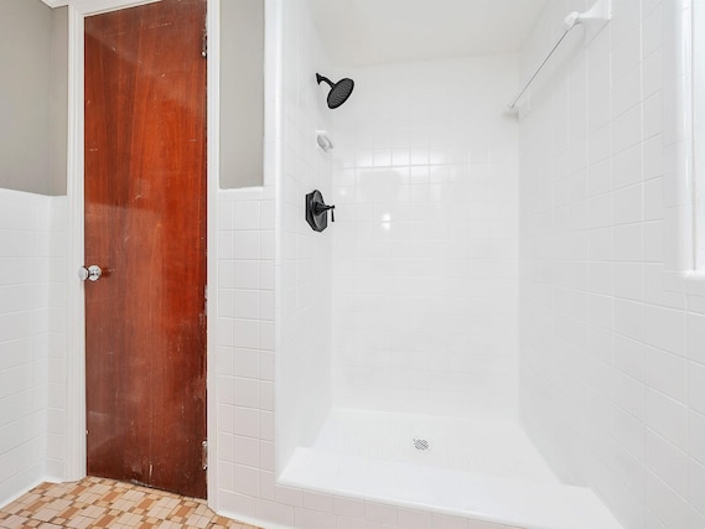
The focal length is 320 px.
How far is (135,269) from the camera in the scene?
4.22ft

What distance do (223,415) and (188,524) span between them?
1.25 ft

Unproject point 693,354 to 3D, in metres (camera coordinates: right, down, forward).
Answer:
(0.77, 0.21, 0.74)

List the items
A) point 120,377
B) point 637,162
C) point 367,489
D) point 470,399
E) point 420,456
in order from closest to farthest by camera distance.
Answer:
point 637,162 → point 367,489 → point 120,377 → point 420,456 → point 470,399

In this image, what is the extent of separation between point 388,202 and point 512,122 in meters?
0.80

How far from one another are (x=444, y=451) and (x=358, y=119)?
187 cm

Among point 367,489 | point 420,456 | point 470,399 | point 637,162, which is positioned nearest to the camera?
point 637,162

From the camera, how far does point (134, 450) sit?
1292 mm

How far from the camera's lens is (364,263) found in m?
1.91

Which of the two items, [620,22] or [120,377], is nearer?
[620,22]

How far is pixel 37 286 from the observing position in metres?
1.29

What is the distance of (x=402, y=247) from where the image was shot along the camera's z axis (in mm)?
1880

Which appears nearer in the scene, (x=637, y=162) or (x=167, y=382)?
(x=637, y=162)

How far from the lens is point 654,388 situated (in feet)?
2.81

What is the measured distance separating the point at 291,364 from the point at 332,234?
0.88 m

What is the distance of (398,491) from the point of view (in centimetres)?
109

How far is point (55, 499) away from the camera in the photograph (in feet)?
3.95

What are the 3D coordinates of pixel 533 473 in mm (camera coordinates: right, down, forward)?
(780, 906, 1394)

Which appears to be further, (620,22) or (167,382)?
(167,382)

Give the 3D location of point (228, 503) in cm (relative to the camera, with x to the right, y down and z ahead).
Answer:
(-46, 88, 116)

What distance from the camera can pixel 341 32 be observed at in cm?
163

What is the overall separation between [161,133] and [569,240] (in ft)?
5.52

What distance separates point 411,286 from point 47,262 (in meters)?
1.76
